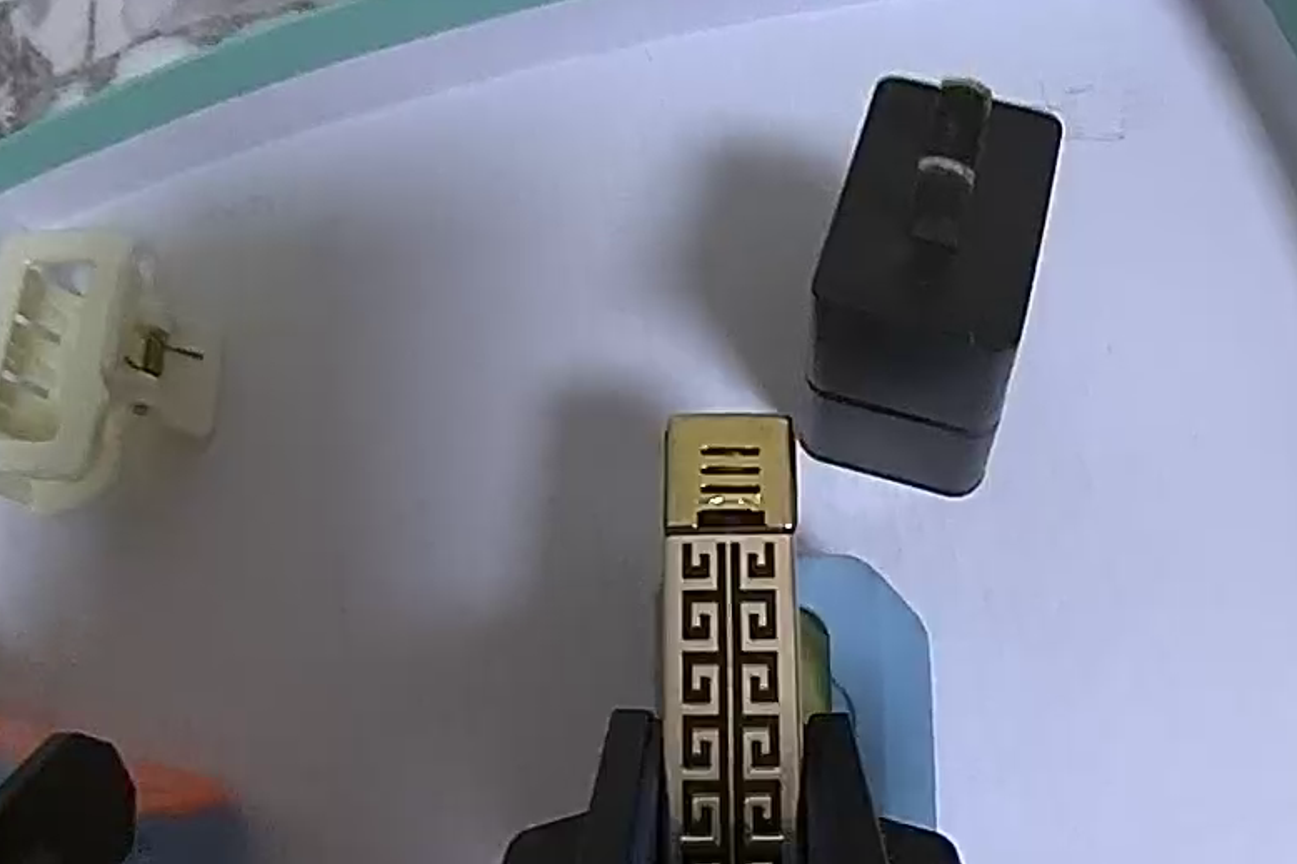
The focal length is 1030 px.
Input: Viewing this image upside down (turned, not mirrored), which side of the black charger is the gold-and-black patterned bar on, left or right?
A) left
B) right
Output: B)
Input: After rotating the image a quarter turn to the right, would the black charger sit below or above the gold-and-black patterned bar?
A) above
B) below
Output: B)
